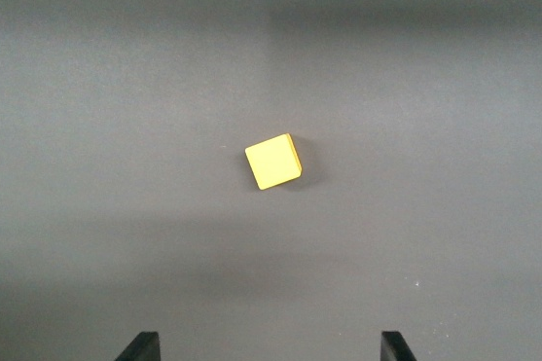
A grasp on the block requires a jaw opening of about 53 millimetres.
